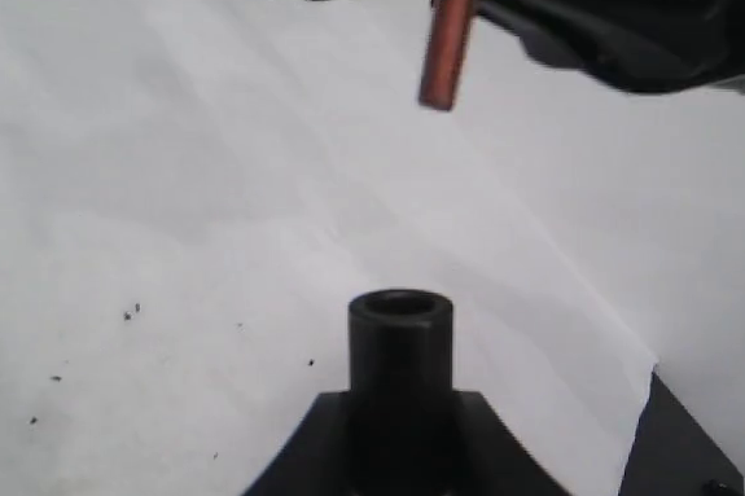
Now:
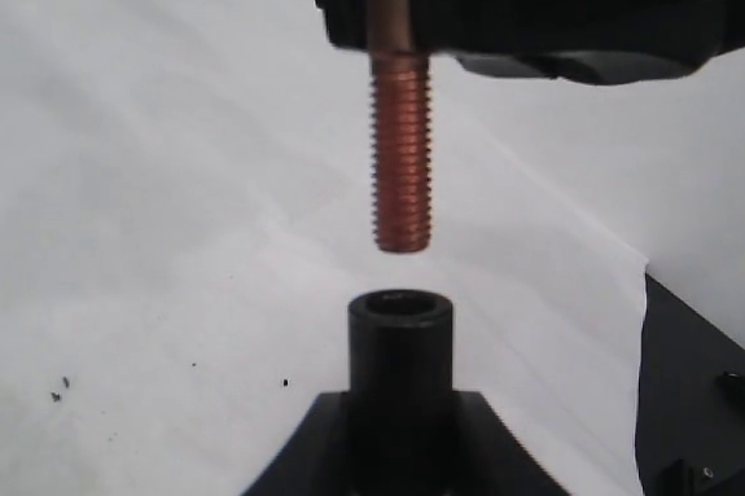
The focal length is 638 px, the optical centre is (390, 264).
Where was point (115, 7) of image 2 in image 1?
[233, 31]
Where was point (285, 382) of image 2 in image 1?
[311, 362]
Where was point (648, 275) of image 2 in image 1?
[655, 374]
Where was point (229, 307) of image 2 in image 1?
[278, 291]
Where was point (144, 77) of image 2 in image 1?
[245, 91]
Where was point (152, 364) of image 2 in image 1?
[208, 316]
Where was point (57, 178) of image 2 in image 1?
[162, 152]
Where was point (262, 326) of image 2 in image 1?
[301, 314]
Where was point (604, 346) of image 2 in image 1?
[599, 420]
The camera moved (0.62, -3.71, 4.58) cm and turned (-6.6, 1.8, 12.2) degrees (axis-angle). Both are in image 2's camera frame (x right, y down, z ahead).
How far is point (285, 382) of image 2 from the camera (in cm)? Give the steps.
In image 1: (311, 362)
Lens distortion: small
Corrected for the turn = (311, 362) rotated by (6.6, -1.8, -12.2) degrees = (306, 305)
Shift in y = 305 - 382 = -77 px
Pixels from centre = 305 - 264 = 41 px
Depth = (focal length · move down - pixels from centre · move ahead) / shift = (638 · (-3.71) - 41 · 4.58) / (-77) = (-2366.98 - 187.78) / (-77) = -2554.76 / (-77) = 33.2 cm
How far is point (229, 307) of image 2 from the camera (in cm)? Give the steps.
In image 1: (278, 291)
Lens distortion: small
Corrected for the turn = (278, 291) rotated by (6.6, -1.8, -12.2) degrees = (258, 243)
Shift in y = 243 - 307 = -64 px
Pixels from centre = 243 - 264 = -21 px
Depth = (focal length · move down - pixels from centre · move ahead) / shift = (638 · (-3.71) - (-21) · 4.58) / (-64) = (-2366.98 - (-96.18)) / (-64) = -2270.8 / (-64) = 35.5 cm
